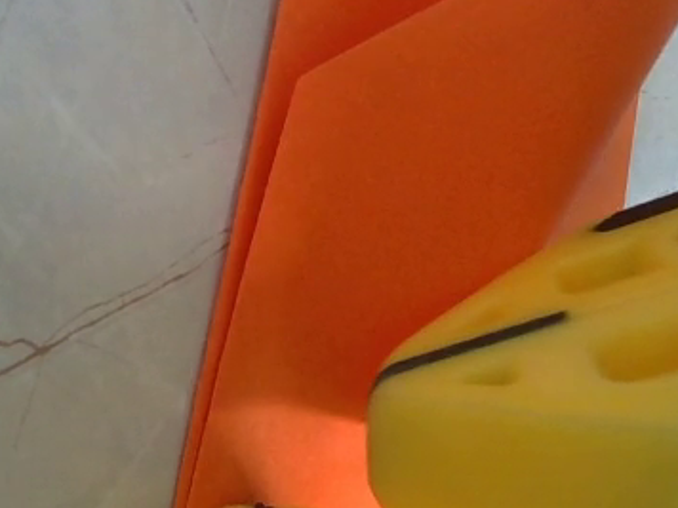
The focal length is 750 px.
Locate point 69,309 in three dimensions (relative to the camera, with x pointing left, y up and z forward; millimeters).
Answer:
(26, -5, 71)

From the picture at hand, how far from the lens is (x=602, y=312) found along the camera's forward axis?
0.077 metres

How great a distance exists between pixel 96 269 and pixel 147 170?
11mm

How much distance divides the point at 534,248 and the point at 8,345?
0.217 ft

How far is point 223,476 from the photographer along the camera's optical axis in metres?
0.088

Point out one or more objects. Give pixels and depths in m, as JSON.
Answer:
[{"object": "paper", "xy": [459, 151], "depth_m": 0.094}]

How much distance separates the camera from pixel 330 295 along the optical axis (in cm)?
9.2

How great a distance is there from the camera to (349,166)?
8.9cm

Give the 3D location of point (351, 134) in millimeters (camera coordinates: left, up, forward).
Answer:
(-1, 14, 89)

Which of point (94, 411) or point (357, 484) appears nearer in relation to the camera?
point (94, 411)

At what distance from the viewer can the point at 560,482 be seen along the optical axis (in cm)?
6.4

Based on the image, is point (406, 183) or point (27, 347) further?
point (406, 183)

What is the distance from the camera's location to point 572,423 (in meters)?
0.062

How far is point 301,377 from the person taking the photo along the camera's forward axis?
92 millimetres

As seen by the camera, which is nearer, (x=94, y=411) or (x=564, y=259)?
(x=94, y=411)

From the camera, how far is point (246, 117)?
84mm

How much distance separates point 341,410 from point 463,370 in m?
0.025

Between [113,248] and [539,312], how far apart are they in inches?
1.79
